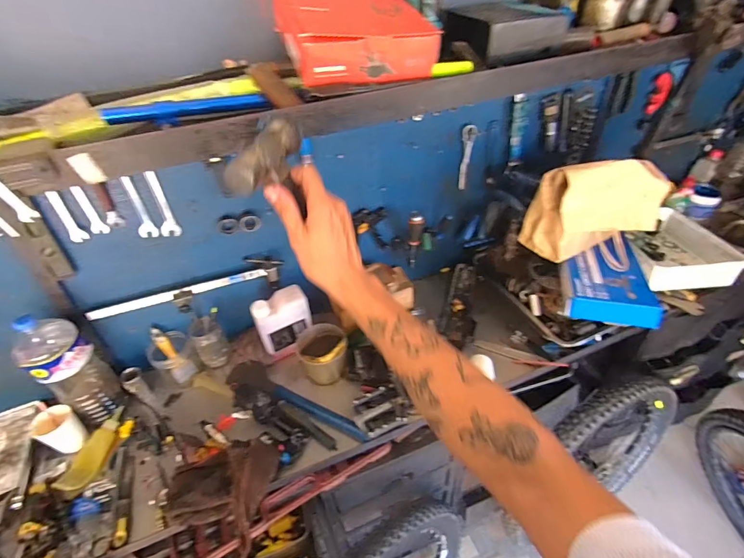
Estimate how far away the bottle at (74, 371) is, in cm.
81.0
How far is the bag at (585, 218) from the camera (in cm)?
89.6
